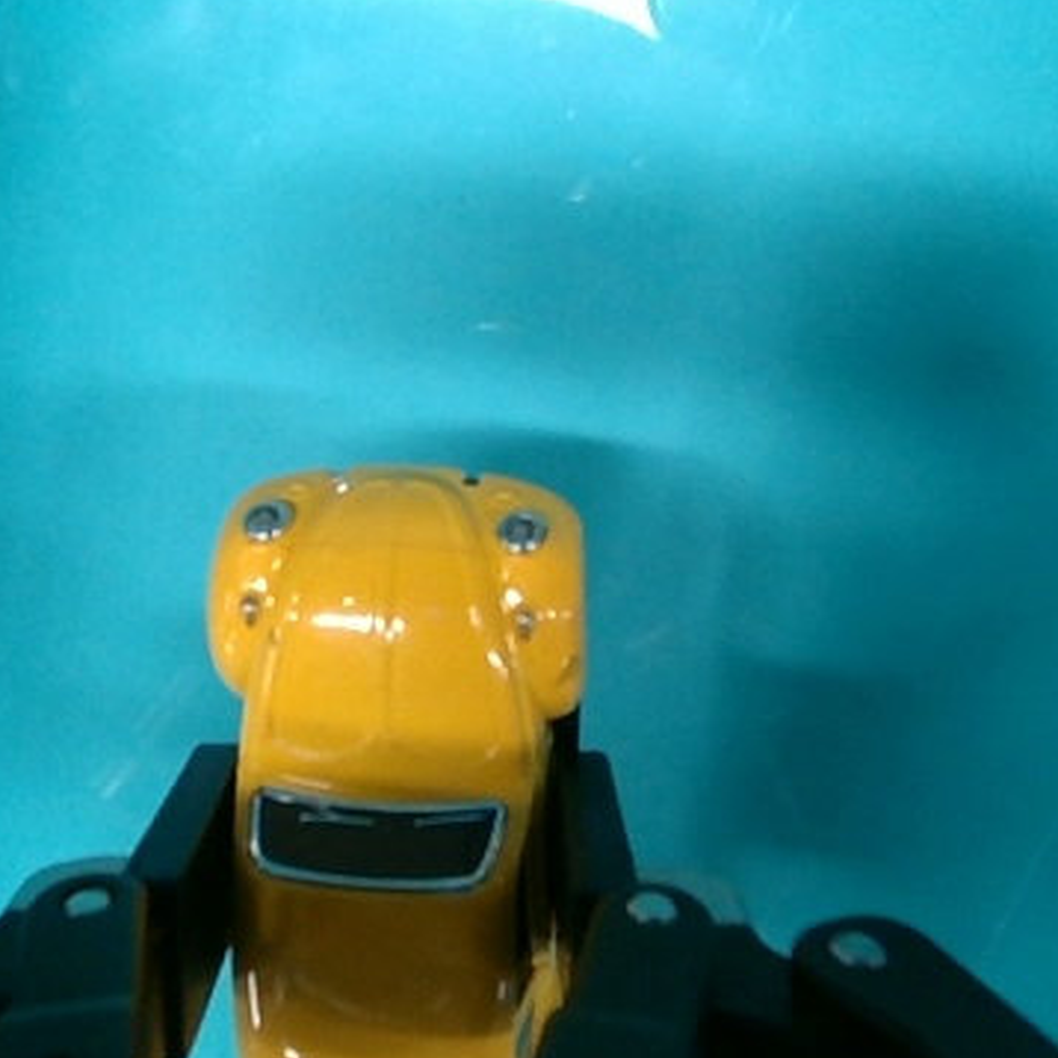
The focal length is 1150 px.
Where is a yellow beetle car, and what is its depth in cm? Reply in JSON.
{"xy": [397, 607], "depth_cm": 13.6}
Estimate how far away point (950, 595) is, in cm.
20.1
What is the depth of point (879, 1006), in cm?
10.0
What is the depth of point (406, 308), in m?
0.200
